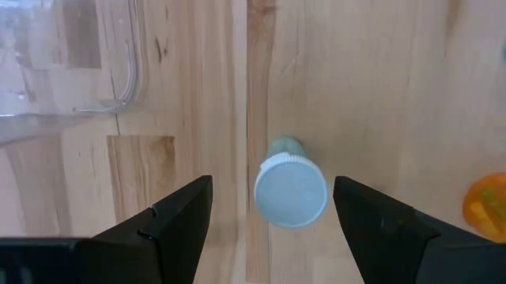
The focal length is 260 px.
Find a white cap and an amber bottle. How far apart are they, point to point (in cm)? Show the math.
White cap: pixel (290, 189), depth ≈ 10.1 cm
Amber bottle: pixel (486, 207), depth ≈ 13.8 cm
Gap across the image ≈ 11.4 cm
Depth gap = 13.8 − 10.1 = 3.7 cm
Total distance = √(gap across the image² + depth gap²) = √(11.4² + 3.7²) = 12.0 cm
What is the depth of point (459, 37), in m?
0.132
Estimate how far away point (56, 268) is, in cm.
3.4
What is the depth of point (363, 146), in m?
0.147
